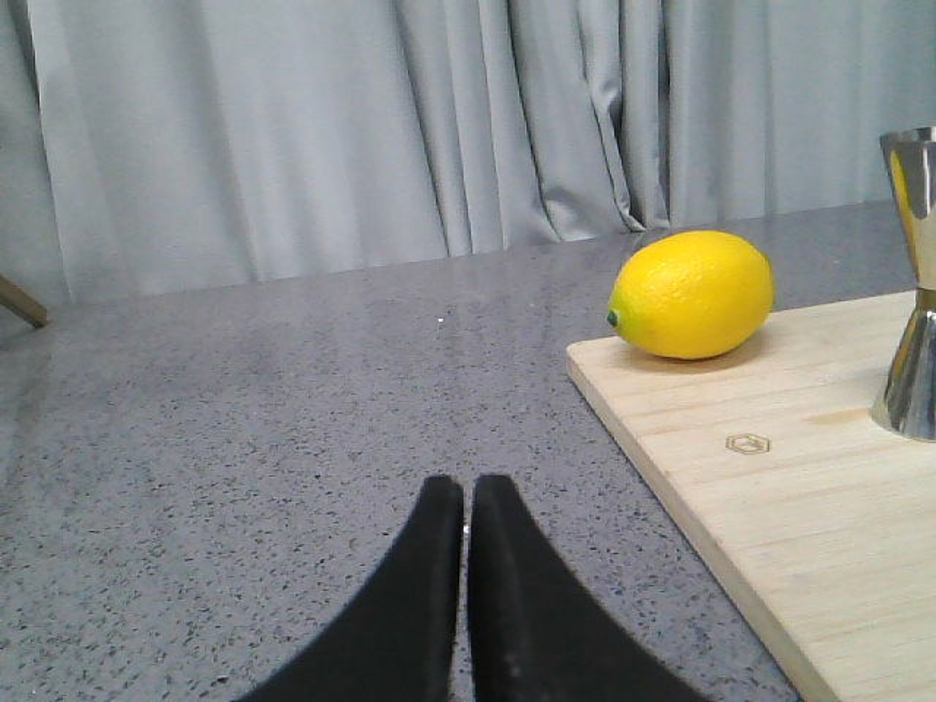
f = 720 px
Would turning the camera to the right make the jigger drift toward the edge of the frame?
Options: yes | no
no
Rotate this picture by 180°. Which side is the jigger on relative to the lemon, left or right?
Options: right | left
left
